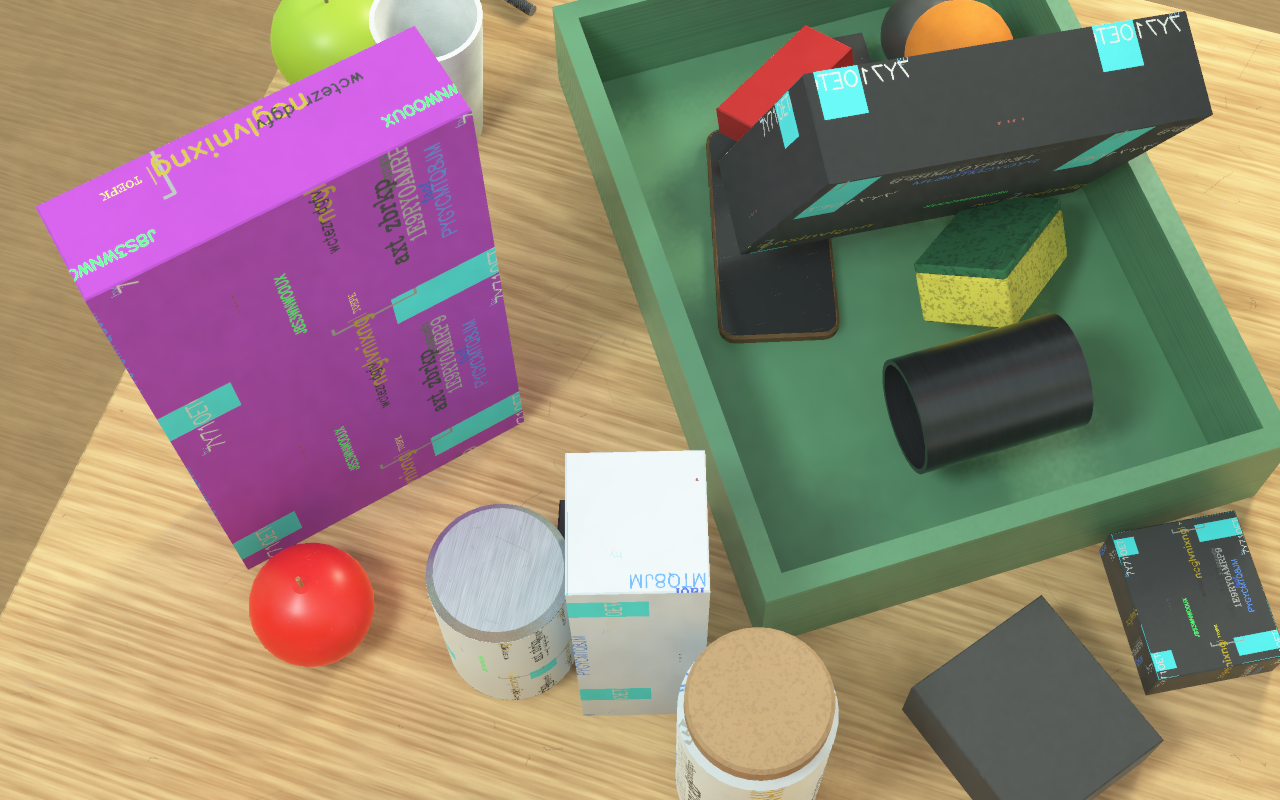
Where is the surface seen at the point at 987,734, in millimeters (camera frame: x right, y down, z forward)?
(180, 173, 927)

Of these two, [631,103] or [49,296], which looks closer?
[631,103]

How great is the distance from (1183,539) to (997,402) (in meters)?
0.137

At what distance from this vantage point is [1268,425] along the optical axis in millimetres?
966

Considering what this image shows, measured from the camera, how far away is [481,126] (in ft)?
3.733

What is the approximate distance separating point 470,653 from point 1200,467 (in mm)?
398

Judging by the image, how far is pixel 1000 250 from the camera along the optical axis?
1013 millimetres

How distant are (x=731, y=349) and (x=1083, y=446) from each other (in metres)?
0.213

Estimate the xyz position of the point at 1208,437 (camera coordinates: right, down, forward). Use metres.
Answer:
(0.329, 0.022, 1.037)

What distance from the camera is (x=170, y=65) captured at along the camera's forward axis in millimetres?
2241

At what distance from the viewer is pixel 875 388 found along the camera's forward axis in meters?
1.059

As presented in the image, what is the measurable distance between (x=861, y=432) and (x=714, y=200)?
175 mm

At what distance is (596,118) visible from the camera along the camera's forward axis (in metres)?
1.057

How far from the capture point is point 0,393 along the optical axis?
204.7 cm

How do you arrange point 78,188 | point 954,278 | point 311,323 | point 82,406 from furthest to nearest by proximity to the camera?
point 82,406 → point 954,278 → point 311,323 → point 78,188

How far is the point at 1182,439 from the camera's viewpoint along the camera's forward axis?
1.042 meters

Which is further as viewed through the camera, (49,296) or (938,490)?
(49,296)
